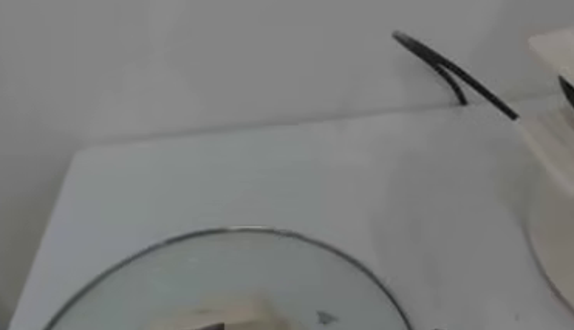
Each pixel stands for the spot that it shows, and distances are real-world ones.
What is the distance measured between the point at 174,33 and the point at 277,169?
6.74 inches

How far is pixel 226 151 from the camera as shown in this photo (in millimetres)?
559

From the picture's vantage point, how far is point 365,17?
0.542 meters

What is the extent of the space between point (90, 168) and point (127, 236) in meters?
0.125

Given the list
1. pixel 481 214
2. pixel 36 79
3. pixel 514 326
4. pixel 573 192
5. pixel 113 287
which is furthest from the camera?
pixel 36 79

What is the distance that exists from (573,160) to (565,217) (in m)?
0.073

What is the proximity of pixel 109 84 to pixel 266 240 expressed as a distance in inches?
9.94

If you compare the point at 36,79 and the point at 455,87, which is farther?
the point at 455,87

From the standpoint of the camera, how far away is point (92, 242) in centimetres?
45.5

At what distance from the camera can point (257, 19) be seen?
0.531 metres

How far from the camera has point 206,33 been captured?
532 mm

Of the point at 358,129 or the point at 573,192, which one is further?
the point at 358,129

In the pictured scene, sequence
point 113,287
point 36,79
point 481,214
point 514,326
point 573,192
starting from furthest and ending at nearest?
point 36,79
point 481,214
point 113,287
point 514,326
point 573,192

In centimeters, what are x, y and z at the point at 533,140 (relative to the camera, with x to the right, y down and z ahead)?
(16.1, -1.6, 33.1)

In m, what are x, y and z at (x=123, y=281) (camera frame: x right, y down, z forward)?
(-0.133, 0.095, 0.411)

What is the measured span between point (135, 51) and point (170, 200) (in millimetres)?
159

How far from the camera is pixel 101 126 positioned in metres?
0.573

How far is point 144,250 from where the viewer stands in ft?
1.433

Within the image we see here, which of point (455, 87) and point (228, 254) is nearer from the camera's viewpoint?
point (228, 254)

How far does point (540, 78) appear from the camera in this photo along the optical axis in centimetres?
60.7

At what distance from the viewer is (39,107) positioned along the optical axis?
0.554 metres

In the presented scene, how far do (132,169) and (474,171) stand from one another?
353 mm

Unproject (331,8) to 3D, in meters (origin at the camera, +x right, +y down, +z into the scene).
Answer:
(0.046, -0.157, 0.533)
